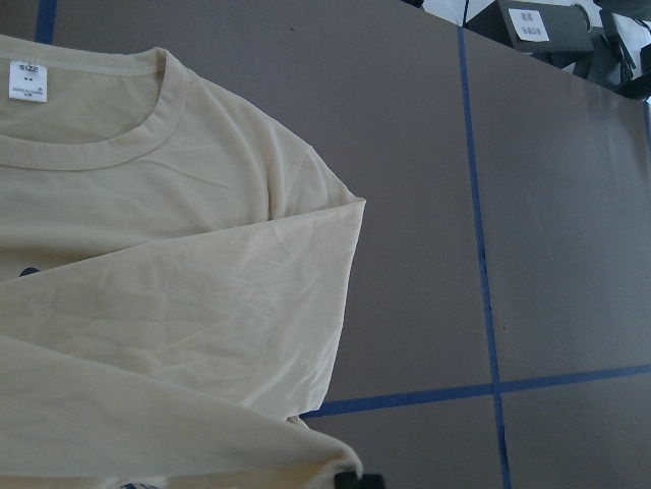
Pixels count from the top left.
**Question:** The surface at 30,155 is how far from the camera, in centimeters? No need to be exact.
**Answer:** The camera is 29 cm from the surface at 30,155.

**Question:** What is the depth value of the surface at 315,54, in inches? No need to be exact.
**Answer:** That's 17 in.

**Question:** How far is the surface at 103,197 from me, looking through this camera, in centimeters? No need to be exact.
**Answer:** Approximately 31 cm.

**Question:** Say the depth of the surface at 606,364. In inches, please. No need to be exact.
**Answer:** I'd say 22 in.

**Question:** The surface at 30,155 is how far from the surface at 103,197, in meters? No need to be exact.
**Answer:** Just about 0.05 m.

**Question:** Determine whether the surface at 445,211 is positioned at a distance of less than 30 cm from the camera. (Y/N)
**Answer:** N.

